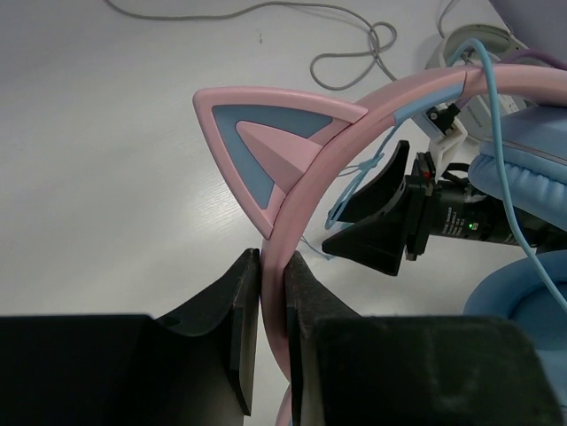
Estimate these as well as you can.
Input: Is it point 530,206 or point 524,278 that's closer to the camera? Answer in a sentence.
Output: Comparing point 530,206 with point 524,278, the nearer to the camera is point 530,206.
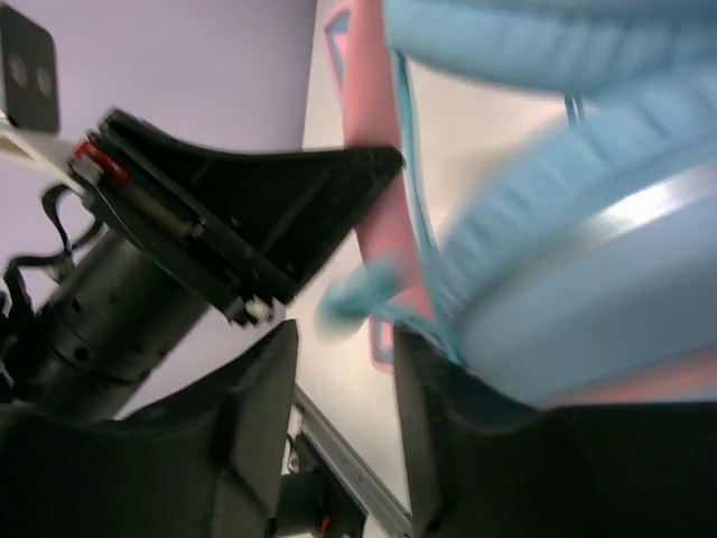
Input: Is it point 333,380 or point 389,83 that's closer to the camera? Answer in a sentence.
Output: Comparing point 333,380 with point 389,83, the nearer to the camera is point 389,83.
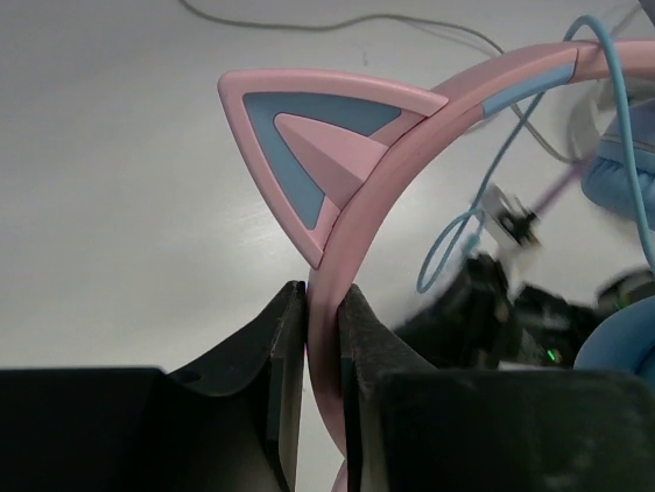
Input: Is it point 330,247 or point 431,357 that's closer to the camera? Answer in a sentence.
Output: Comparing point 330,247 with point 431,357, the nearer to the camera is point 330,247.
